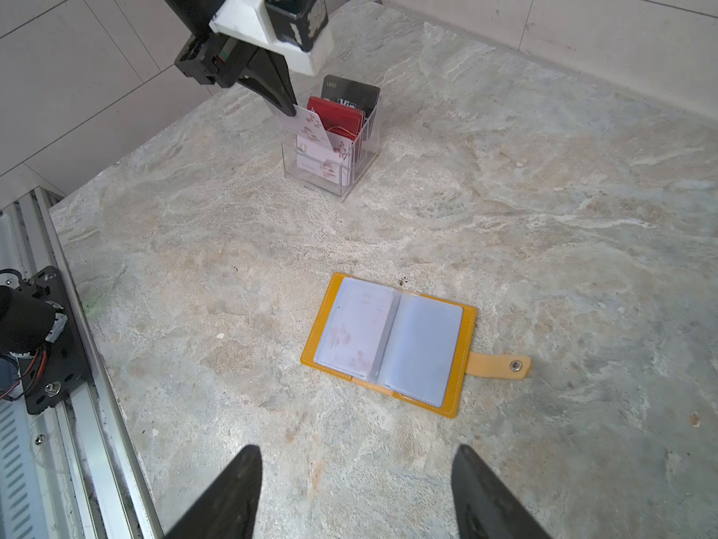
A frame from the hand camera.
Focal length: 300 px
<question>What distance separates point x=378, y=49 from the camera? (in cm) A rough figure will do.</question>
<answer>57 cm</answer>
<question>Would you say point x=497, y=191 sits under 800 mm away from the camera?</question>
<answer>Yes</answer>
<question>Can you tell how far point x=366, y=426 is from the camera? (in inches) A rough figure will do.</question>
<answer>11 in</answer>
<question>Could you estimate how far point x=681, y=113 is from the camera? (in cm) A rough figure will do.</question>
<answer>40 cm</answer>
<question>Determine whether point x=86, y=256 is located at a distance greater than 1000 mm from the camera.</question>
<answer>No</answer>
